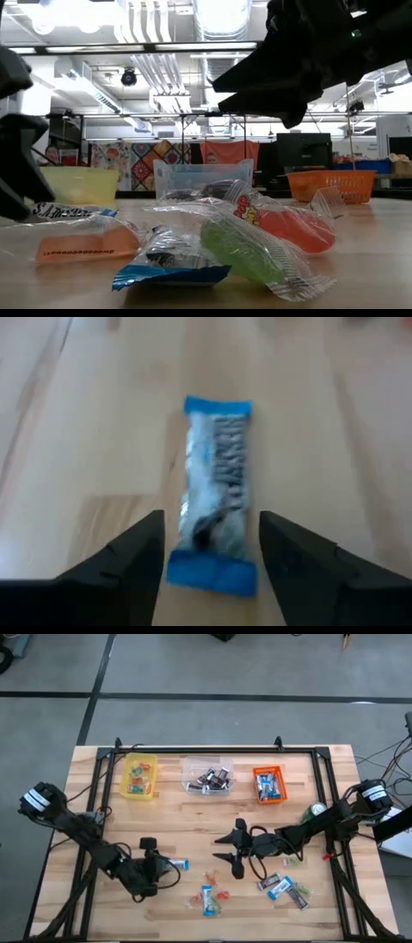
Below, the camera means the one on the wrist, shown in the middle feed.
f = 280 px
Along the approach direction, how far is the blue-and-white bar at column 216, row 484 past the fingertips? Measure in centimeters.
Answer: 1.1cm
